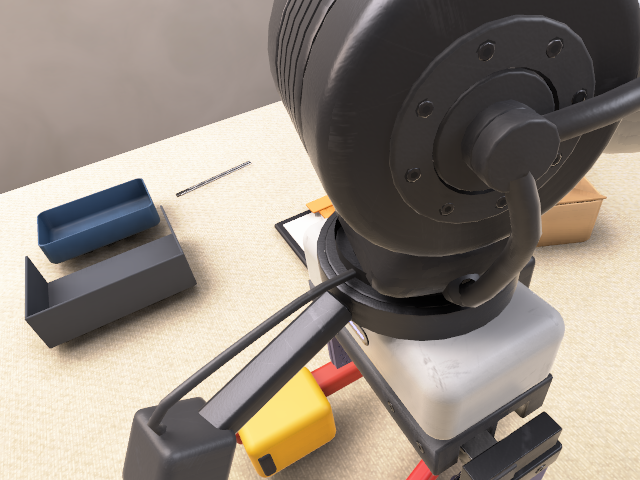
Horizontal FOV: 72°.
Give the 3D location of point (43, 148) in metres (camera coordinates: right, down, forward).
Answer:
(-1.306, -0.432, 2.098)

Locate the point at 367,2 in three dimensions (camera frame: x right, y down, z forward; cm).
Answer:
(0.8, -4.0, 7.5)

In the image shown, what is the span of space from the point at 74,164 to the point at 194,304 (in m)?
2.046

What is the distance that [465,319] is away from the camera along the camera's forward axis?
0.432ft

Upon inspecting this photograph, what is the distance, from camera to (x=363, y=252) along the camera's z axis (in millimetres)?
139

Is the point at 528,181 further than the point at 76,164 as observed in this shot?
No

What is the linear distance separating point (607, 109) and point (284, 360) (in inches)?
4.01

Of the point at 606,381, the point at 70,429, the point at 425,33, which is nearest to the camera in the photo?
the point at 425,33

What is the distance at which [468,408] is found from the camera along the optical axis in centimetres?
13.4

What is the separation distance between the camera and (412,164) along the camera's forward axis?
0.292 feet

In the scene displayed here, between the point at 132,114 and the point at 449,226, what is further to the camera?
the point at 132,114

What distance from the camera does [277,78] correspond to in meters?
0.127

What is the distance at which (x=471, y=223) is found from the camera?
0.106 metres

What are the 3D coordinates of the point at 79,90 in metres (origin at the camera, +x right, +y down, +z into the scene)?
(-1.106, -0.687, 2.041)

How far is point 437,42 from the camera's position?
0.077 meters

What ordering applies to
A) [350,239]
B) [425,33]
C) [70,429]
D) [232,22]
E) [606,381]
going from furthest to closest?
[232,22] → [70,429] → [606,381] → [350,239] → [425,33]

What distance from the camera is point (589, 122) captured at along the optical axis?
0.084m

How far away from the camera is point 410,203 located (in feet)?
0.313

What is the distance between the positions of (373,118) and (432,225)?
0.032m

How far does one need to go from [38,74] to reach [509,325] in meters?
2.334

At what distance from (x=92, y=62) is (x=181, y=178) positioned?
5.416 ft

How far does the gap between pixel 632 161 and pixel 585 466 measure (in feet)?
1.519

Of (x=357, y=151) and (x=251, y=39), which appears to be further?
(x=251, y=39)
